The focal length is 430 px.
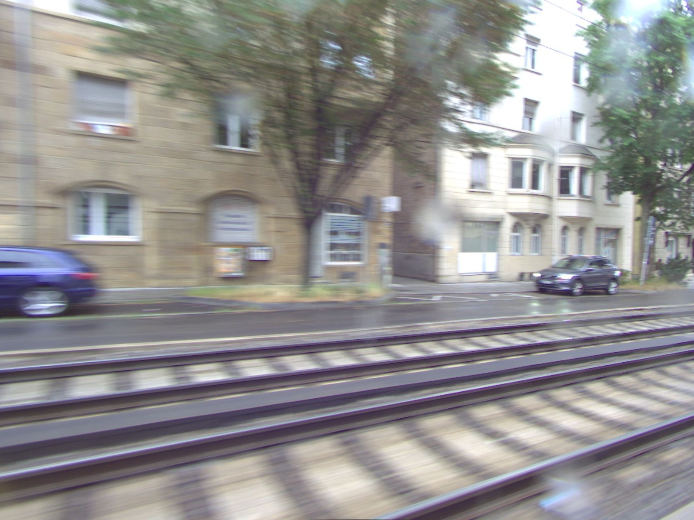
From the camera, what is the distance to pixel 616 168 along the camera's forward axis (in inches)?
859

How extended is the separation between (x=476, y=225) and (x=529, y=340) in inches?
631

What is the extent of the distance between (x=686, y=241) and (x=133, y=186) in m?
37.3

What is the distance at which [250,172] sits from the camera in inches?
621

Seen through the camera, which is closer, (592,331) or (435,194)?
(592,331)

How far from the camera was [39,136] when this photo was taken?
42.2 feet

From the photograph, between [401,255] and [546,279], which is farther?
[401,255]

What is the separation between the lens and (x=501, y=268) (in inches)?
879

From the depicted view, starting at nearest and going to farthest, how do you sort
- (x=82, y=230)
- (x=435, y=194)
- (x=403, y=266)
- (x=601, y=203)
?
(x=82, y=230) < (x=435, y=194) < (x=403, y=266) < (x=601, y=203)

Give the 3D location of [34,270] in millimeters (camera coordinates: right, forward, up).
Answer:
(-6498, 9167, -207)

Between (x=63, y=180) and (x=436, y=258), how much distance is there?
14852 millimetres

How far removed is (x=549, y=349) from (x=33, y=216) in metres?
14.0

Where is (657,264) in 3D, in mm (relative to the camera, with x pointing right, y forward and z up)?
(17876, 23876, -276)

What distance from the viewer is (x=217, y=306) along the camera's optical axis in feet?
37.0

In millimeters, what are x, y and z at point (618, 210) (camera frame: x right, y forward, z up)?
(17773, 27266, 3119)

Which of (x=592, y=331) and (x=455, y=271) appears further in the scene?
(x=455, y=271)

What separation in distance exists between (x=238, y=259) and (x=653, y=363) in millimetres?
12637

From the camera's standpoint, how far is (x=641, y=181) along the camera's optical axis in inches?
870

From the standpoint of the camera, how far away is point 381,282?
15.8 m

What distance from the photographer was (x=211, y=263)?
15.4 meters

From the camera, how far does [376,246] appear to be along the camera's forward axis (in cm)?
1596

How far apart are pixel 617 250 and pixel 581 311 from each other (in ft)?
64.8

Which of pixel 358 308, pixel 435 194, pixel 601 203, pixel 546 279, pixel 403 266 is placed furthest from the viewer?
pixel 601 203
